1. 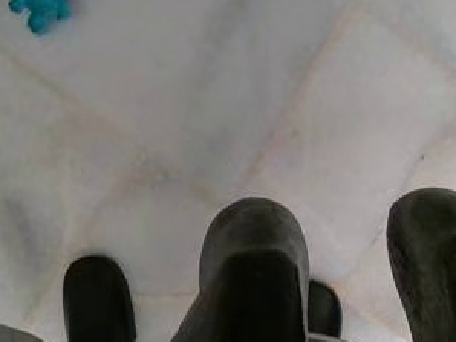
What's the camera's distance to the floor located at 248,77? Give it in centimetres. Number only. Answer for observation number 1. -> 67.3
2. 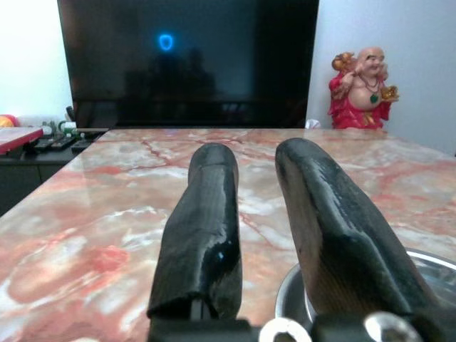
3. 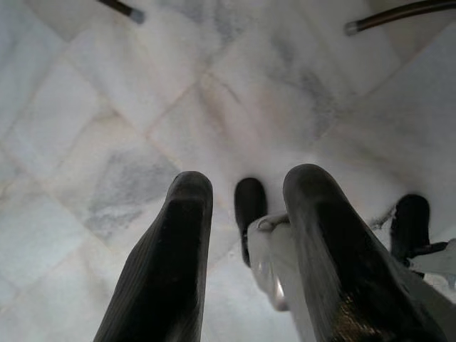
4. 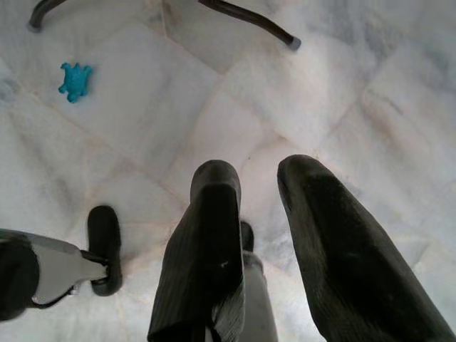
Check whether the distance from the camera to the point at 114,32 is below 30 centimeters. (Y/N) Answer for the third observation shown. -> N.
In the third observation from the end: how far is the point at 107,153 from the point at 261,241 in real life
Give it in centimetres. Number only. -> 46.8
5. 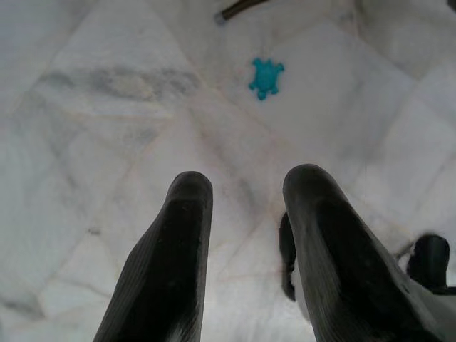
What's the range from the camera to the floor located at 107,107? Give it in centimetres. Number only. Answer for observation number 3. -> 66.8
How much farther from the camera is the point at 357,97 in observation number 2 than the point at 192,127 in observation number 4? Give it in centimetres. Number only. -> 70.0
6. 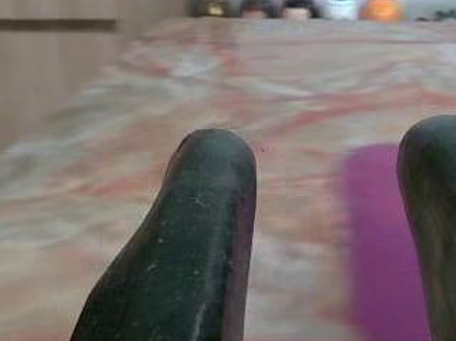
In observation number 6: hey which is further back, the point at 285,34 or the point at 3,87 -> point at 3,87
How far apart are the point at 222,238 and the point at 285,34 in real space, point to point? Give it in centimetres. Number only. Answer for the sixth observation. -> 82.7
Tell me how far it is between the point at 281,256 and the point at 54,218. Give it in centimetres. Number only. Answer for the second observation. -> 29.7
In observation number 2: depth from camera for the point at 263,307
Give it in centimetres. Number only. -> 24.5
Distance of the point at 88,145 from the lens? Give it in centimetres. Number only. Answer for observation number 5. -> 69.1
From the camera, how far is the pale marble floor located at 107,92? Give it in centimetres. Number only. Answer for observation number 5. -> 69.2
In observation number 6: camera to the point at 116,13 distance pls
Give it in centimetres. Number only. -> 99.4
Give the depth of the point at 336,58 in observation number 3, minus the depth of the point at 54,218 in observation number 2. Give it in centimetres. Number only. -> 24.8
